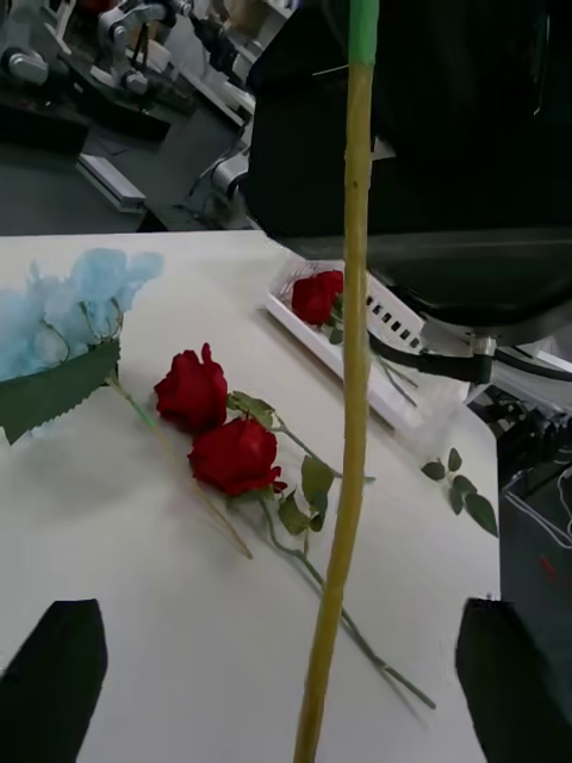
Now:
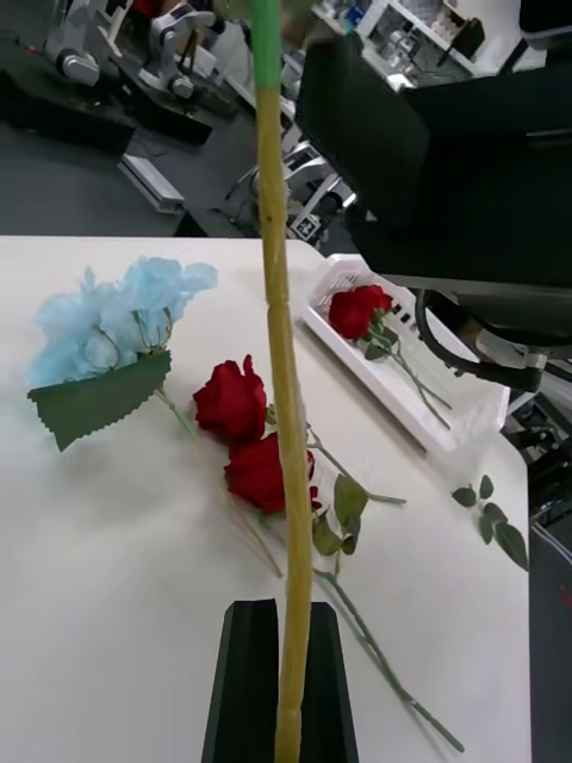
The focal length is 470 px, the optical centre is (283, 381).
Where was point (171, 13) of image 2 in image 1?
[119, 7]
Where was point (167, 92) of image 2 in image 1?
[121, 88]
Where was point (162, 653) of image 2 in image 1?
[131, 637]
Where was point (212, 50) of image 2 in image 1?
[165, 44]
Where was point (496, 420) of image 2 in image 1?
[459, 394]
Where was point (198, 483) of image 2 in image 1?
[162, 472]
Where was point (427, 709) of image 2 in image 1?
[400, 673]
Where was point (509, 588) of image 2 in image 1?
[479, 554]
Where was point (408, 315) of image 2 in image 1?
[370, 297]
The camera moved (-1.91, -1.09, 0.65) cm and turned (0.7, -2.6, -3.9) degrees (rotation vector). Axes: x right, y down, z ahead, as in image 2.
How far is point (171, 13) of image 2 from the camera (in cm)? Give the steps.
In image 1: (119, 7)
Lens distortion: too large to triangulate
Depth by eye ≈ 313.2 cm
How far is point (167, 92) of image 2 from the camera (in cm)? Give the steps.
In image 1: (121, 88)
Lens distortion: small
Without the rotation = (121, 88) rotated by (-0.7, 2.6, 3.9) degrees = (165, 90)
Shift in x = 165 - 167 = -2 px, too small to triangulate
Depth by eye ≈ 346.2 cm
